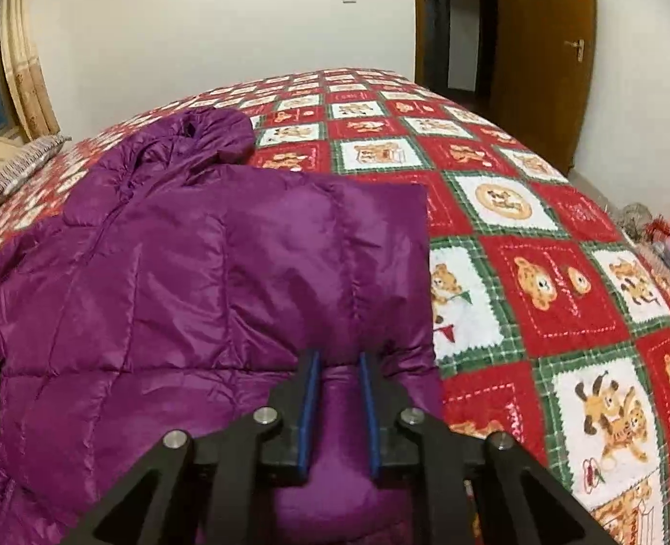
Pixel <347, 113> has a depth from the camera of 40.5 centimetres.
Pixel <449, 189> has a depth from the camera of 22.4 centimetres.
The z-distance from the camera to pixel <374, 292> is 11.3 centimetres.
